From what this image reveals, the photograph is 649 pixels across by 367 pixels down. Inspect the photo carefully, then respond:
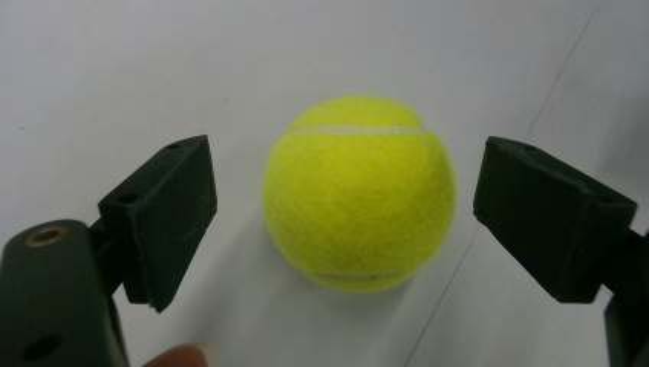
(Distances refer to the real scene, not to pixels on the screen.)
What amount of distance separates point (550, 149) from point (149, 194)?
20.0 centimetres

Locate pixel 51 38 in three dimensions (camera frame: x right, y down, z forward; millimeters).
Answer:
(-133, -70, 160)

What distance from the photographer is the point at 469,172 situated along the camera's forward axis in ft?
0.557

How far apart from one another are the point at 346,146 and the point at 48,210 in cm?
12.6

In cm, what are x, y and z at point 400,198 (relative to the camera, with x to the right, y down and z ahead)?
(2.0, 0.4, 8.9)

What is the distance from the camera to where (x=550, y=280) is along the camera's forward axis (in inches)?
3.01

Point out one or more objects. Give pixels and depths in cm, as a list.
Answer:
- tennis ball [360, 191]: 8.7 cm

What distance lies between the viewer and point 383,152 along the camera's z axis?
90 millimetres

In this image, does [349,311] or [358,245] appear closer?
[358,245]

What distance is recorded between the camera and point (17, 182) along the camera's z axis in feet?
0.440

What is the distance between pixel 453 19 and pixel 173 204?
207 millimetres

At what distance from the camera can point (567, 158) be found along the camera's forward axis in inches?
7.22

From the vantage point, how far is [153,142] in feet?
0.488

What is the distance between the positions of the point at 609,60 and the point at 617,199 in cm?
21.6

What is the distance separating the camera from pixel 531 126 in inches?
7.38

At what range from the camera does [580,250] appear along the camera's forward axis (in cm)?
6.9

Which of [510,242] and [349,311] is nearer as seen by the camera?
[510,242]
